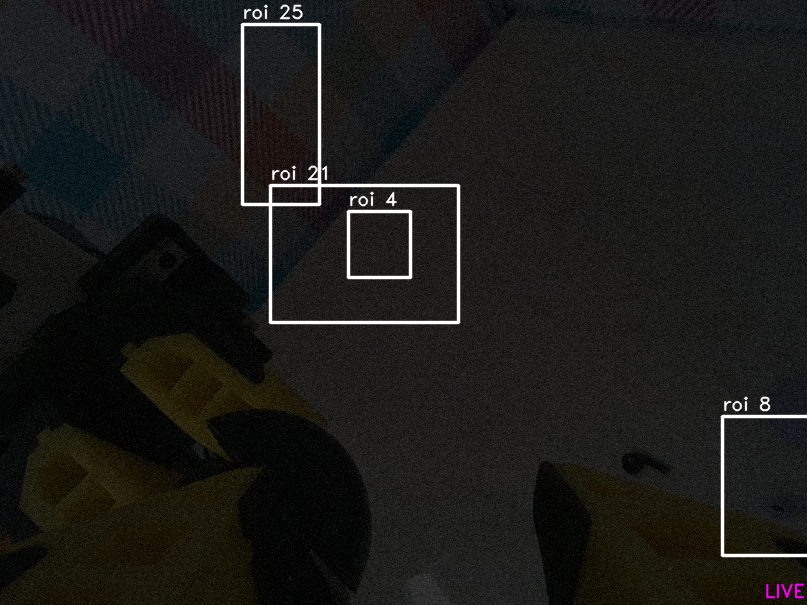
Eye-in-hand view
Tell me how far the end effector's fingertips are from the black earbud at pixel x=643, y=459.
35.3 cm
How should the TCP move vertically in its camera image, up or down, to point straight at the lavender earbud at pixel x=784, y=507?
Down
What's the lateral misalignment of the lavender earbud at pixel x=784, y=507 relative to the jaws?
24.8 cm to the right
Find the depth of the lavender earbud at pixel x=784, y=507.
31.8 cm
